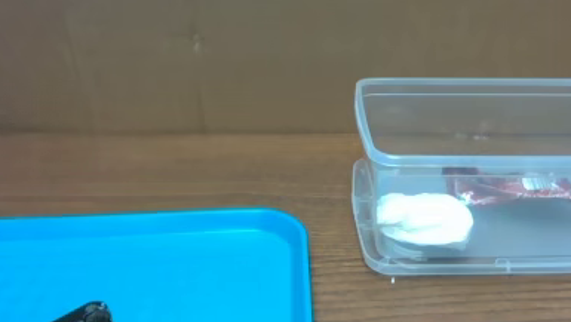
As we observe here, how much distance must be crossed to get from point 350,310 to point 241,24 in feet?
1.218

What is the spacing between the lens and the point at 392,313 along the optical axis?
0.344 m

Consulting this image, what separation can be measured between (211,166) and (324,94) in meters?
0.169

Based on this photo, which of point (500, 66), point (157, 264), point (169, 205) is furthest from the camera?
point (500, 66)

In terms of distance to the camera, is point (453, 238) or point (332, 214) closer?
point (453, 238)

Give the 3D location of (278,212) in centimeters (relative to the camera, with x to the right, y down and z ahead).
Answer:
(-0.5, 4.6, 43.7)

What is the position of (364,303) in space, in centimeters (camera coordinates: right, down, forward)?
(5.9, 10.6, 35.5)

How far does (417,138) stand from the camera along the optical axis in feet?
1.657

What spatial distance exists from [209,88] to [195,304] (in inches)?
12.93

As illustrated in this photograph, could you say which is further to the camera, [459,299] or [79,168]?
[79,168]

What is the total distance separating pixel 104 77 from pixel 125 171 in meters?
0.140

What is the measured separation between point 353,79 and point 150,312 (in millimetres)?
369

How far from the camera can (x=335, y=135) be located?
628 millimetres

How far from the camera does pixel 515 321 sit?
326 millimetres

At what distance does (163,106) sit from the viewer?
2.108 feet

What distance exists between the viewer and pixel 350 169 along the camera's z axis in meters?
0.542

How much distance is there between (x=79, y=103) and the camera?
65.4 cm

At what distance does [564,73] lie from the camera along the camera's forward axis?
57.0 cm

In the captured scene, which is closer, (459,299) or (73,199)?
(459,299)

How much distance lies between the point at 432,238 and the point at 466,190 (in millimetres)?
51

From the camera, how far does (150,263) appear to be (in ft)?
1.346

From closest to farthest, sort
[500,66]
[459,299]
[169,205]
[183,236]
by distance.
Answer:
[459,299] < [183,236] < [169,205] < [500,66]

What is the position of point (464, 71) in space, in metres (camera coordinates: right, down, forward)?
(0.226, -0.112, 0.583)
